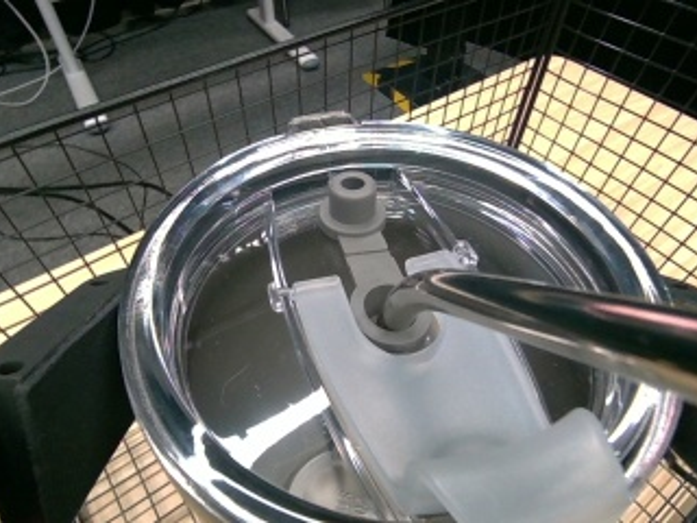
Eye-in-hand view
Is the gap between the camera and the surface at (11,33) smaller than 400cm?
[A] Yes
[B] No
A
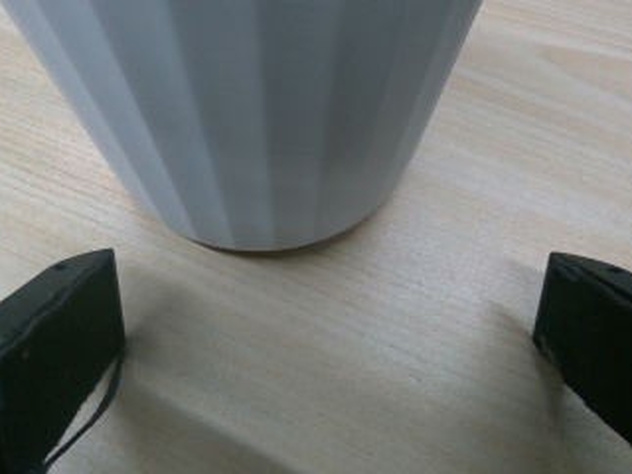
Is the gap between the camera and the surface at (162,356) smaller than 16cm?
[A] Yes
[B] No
A
